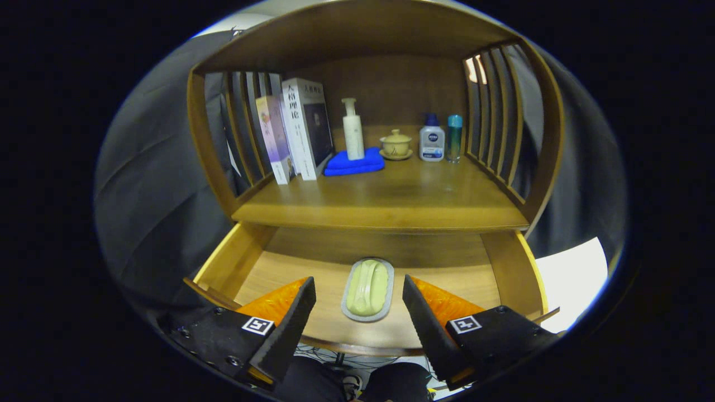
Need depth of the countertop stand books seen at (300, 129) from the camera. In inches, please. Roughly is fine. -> 13 inches
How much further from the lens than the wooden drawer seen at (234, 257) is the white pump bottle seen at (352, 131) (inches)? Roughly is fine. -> 4 inches
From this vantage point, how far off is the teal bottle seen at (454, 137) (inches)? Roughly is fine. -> 15 inches
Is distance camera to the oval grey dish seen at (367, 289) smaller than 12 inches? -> Yes
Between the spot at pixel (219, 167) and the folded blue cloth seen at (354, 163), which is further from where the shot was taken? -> The folded blue cloth seen at (354, 163)
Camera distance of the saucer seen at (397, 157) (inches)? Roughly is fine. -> 17 inches
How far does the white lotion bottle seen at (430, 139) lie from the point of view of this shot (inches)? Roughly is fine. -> 15 inches
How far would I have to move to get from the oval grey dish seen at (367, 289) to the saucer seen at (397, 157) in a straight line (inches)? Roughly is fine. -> 13 inches
